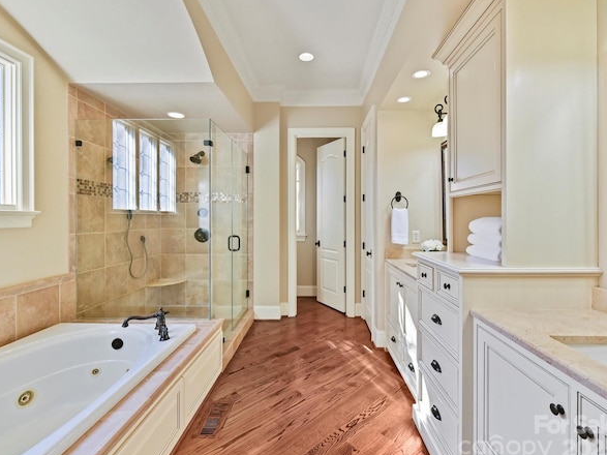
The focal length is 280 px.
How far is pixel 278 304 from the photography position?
3.44m

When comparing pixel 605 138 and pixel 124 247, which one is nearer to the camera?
pixel 605 138

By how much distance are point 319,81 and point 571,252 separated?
2.87 metres

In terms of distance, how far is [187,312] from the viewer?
2.82m

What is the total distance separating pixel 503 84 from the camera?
3.91 feet

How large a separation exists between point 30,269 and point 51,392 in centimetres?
73

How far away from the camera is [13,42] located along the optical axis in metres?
1.64

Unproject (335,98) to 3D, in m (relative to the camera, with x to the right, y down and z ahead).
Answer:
(0.40, -1.58, 3.46)

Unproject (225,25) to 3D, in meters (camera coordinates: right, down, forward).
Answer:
(-0.61, -1.59, 2.25)

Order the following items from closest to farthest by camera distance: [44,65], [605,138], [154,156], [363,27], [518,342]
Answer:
1. [518,342]
2. [605,138]
3. [44,65]
4. [363,27]
5. [154,156]

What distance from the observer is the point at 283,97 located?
3.48 meters

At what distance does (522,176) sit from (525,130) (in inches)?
7.5

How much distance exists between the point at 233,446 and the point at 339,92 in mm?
3487

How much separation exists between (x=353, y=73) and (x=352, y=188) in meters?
1.27

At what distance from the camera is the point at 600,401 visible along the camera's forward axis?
0.65 metres

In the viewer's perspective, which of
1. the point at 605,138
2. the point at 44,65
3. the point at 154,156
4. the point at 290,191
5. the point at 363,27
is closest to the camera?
the point at 605,138

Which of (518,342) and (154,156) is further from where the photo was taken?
(154,156)

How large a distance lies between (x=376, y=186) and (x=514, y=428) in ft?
6.78

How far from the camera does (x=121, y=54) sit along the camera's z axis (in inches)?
73.5

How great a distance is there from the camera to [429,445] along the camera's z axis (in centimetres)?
147

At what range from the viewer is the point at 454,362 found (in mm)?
1249

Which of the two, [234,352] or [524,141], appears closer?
[524,141]

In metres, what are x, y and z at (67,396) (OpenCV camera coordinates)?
(-1.29, 0.92, 1.59)
